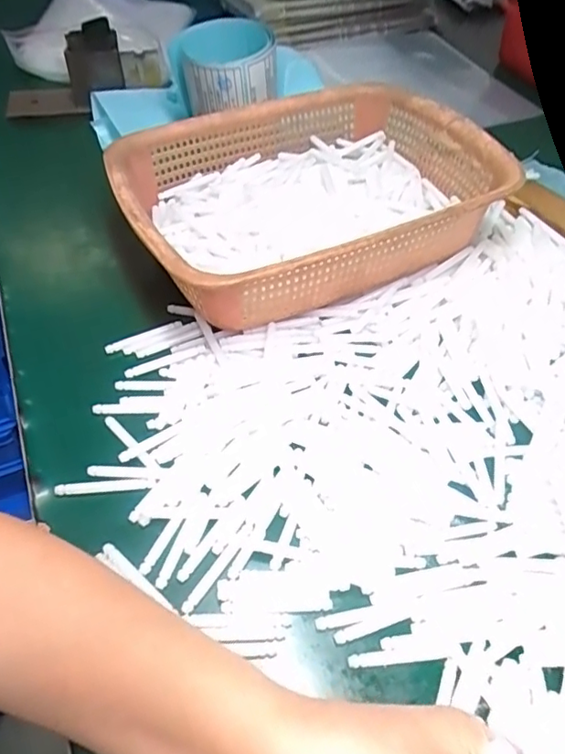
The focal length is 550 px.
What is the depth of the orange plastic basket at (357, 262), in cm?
45.0
